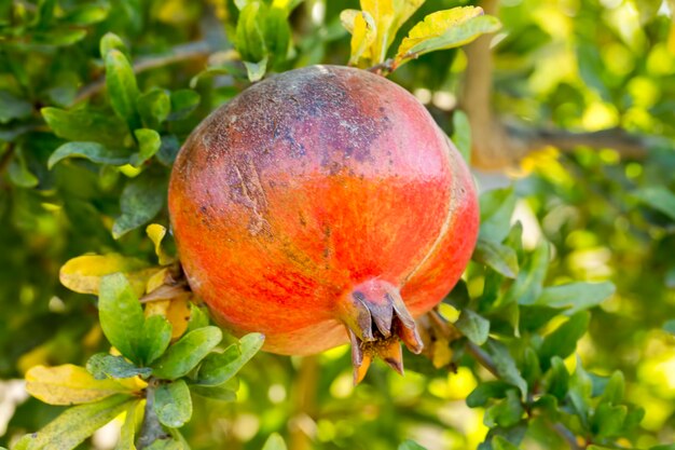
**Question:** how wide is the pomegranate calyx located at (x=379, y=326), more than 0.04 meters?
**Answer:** No

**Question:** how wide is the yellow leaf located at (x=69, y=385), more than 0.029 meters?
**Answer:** No

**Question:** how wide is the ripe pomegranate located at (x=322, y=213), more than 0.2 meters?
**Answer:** No

